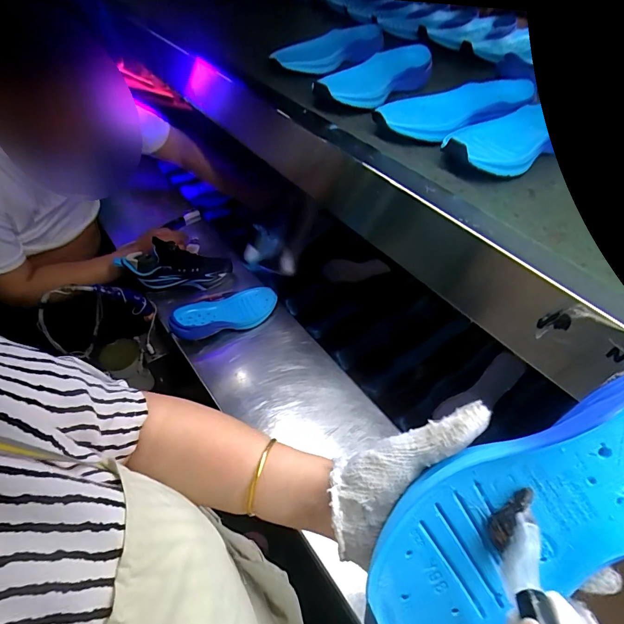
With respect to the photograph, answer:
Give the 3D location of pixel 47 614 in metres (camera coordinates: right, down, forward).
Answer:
(-0.108, 0.124, 0.152)

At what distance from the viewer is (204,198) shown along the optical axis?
1106mm

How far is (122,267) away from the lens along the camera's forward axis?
788 millimetres

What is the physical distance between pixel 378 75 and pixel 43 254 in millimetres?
772

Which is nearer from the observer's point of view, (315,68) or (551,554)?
(551,554)

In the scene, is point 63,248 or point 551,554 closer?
point 551,554

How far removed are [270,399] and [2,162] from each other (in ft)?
2.072

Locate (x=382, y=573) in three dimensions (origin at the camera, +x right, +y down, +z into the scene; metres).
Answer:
(0.045, 0.165, 0.235)

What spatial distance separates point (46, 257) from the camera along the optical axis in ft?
2.705

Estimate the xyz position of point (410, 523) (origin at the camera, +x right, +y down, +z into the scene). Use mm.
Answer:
(63, 136, 239)

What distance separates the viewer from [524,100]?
0.513m

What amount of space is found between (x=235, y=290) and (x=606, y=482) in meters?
0.737

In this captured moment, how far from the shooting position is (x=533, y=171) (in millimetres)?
465

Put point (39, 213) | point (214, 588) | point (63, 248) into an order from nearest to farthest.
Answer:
1. point (214, 588)
2. point (39, 213)
3. point (63, 248)

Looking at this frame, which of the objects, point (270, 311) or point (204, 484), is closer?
point (204, 484)

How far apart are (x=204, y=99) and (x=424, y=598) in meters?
1.143

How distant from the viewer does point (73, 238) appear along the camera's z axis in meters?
0.814

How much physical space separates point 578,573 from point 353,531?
0.131 m

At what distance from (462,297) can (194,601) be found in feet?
2.362

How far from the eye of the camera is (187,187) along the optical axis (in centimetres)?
110.2

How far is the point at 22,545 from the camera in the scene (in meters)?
0.157

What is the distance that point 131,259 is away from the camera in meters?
0.786

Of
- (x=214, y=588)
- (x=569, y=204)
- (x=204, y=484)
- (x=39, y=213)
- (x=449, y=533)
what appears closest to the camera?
(x=214, y=588)
